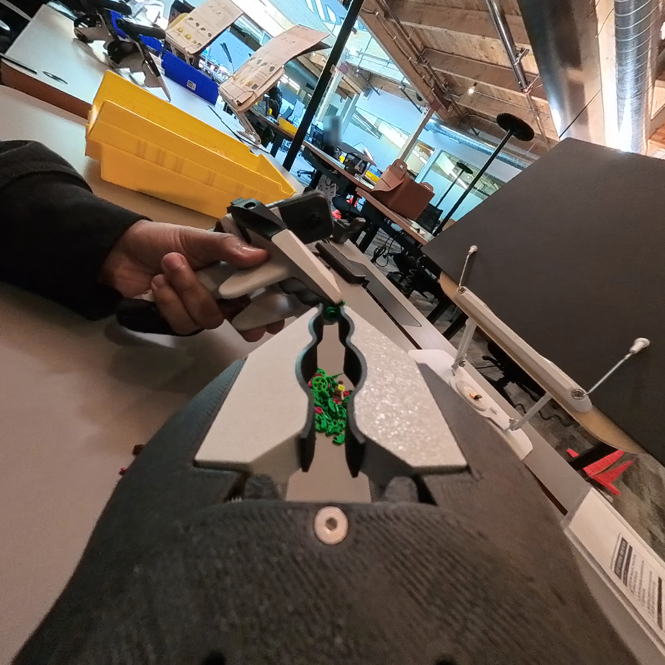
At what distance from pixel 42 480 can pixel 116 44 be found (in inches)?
49.73

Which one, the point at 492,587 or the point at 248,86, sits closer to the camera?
the point at 492,587

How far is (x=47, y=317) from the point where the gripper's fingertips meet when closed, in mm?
224

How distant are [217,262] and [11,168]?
0.15 metres

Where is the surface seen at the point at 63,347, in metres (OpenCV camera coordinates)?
(-0.194, 0.011, 0.201)

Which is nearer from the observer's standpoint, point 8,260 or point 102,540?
point 102,540

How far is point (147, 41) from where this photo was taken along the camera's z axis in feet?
6.03

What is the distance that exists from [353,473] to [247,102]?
4.436 feet

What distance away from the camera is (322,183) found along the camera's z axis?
3398mm

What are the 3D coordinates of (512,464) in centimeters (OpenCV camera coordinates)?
(4.1, 3.0, 6.4)

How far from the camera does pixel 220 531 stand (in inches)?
1.93

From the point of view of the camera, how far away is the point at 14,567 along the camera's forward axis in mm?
122

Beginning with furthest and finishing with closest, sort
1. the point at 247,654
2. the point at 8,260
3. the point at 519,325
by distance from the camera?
1. the point at 519,325
2. the point at 8,260
3. the point at 247,654

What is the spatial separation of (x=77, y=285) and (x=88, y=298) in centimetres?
1.1

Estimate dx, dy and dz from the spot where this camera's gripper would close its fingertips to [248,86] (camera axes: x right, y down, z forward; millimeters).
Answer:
(-333, -961, 953)

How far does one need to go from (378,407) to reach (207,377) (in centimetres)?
20.8

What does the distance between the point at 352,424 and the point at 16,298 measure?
282 mm

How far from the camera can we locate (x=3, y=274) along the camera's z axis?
0.662 ft

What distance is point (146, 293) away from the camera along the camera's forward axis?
20.8 cm

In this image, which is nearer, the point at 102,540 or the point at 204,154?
the point at 102,540

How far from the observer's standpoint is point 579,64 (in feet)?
9.53

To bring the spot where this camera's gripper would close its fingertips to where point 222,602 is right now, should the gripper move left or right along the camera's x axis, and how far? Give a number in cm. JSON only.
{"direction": "left", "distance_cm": 1.6}

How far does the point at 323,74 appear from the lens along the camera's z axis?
136.8cm

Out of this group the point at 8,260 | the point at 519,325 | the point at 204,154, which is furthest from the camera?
the point at 204,154

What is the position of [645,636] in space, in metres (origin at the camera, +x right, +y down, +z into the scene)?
(0.321, 0.312, 0.287)

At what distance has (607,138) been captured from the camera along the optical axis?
11.767ft

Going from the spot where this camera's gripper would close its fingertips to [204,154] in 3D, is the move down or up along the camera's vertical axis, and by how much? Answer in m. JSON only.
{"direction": "up", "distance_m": 0.251}
